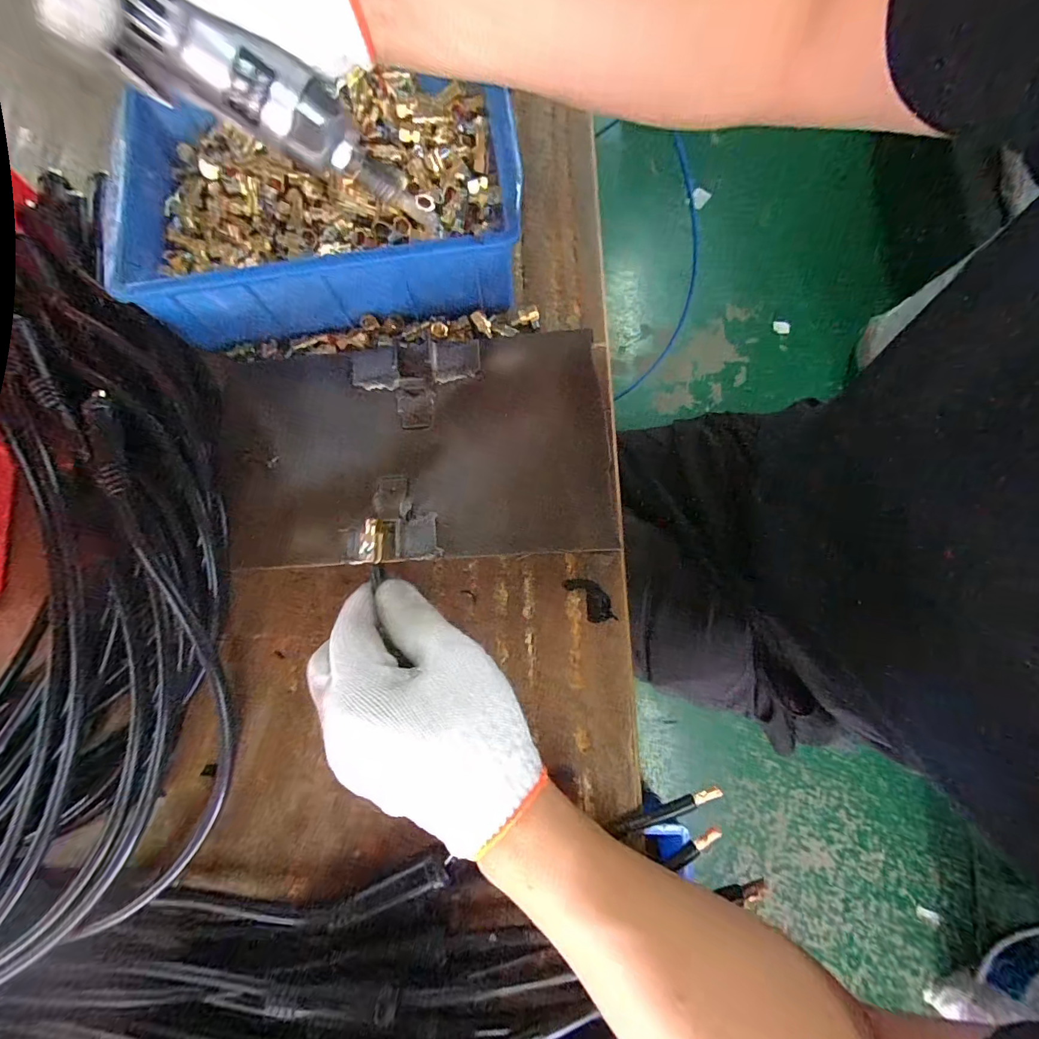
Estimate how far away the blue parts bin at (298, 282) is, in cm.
35.7
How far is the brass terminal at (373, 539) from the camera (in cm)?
26.0
